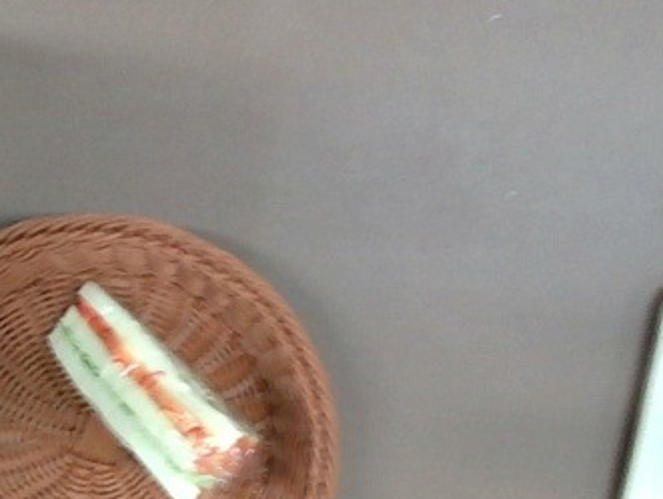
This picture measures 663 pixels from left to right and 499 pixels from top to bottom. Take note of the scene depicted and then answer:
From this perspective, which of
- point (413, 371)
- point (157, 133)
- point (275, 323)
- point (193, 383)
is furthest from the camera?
point (413, 371)

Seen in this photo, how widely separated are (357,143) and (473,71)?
93 millimetres

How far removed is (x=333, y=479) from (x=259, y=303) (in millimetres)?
119

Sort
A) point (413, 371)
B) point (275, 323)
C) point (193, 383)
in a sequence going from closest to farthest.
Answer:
point (193, 383), point (275, 323), point (413, 371)

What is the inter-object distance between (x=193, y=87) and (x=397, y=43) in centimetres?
13.9

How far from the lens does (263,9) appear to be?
0.50 meters

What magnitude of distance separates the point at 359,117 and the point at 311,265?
0.341ft

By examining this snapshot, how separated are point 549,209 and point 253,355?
227 mm

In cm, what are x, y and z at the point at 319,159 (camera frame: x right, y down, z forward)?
(-0.9, -6.0, 51.7)

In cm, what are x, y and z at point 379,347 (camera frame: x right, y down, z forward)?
(3.2, 6.7, 53.5)

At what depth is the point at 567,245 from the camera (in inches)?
21.69

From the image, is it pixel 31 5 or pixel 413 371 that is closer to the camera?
pixel 31 5

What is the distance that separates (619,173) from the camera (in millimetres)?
553

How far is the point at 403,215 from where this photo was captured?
1.739 feet

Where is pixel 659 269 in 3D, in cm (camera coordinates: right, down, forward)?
(23.1, 1.4, 56.4)

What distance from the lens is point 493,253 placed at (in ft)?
1.78

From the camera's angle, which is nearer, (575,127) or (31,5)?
(31,5)

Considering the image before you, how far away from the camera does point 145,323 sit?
1.605ft

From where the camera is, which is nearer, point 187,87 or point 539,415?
point 187,87

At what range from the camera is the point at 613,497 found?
0.57 meters

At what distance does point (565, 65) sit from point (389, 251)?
176 mm

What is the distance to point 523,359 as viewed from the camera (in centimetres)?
55.3

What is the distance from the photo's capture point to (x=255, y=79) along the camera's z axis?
1.660 ft
